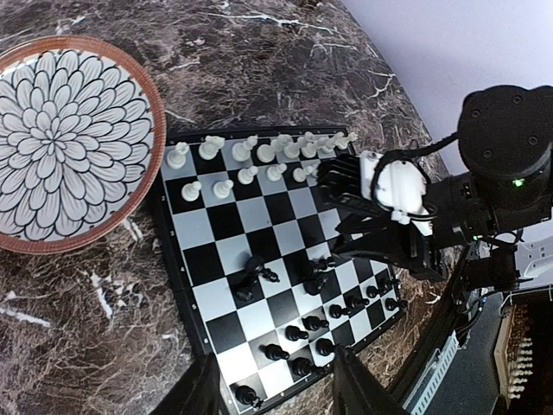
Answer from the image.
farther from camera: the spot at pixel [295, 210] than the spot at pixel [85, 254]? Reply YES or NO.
YES
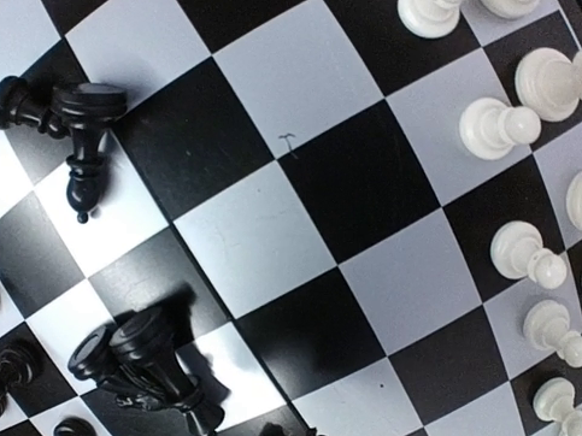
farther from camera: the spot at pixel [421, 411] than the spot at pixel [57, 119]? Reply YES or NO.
YES
